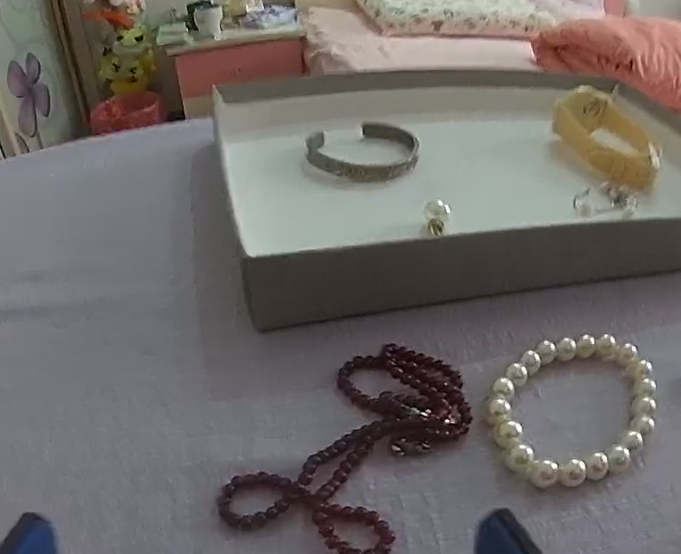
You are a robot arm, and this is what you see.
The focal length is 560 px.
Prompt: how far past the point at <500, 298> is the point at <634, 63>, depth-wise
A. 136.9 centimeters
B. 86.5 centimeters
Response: B

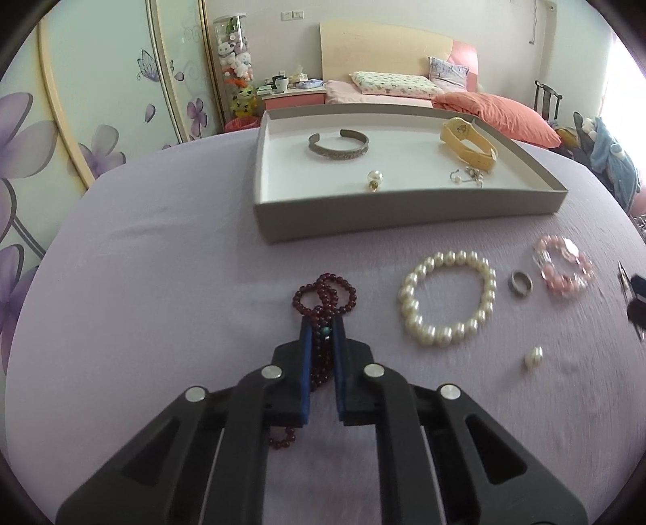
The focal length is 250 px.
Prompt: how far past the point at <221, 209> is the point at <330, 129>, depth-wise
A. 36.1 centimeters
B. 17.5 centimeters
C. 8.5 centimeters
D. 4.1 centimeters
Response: C

